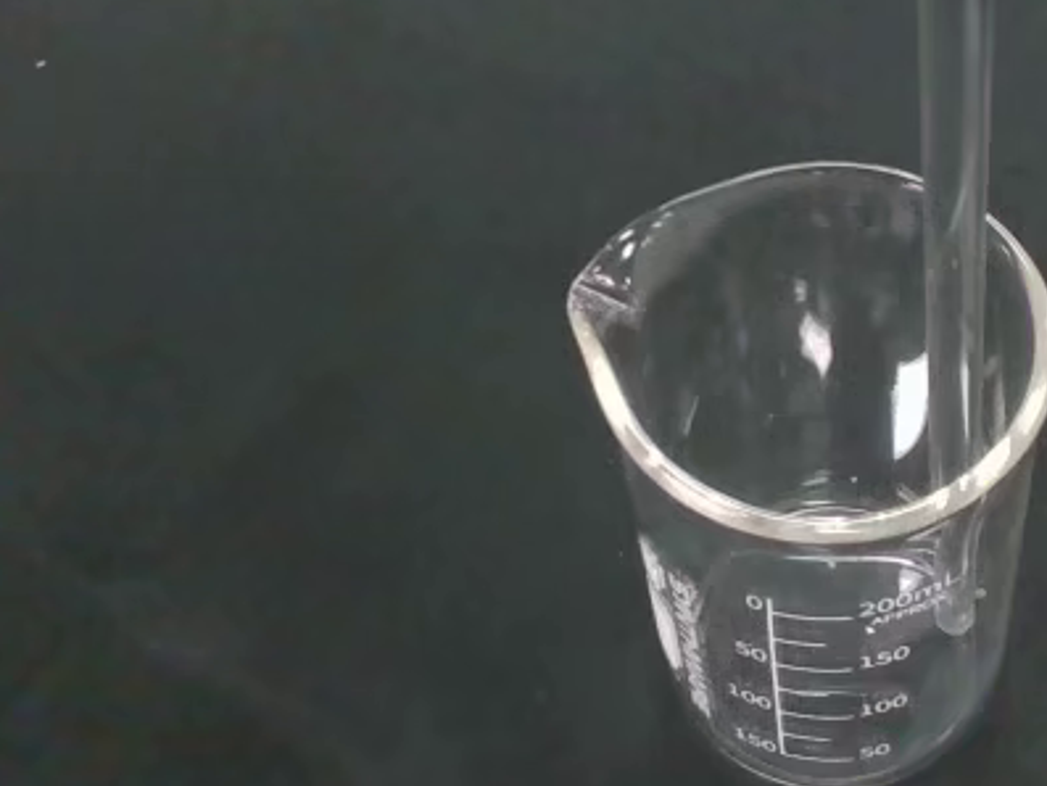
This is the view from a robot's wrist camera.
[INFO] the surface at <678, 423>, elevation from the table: 2.4 inches
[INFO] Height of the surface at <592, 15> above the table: 0.0 inches
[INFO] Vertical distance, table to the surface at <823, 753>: 0.8 inches
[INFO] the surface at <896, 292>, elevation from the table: 3.1 inches
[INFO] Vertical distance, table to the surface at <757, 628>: 2.4 inches
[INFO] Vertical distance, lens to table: 11.0 inches
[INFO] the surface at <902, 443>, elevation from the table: 1.9 inches
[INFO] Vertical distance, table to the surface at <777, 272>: 3.1 inches
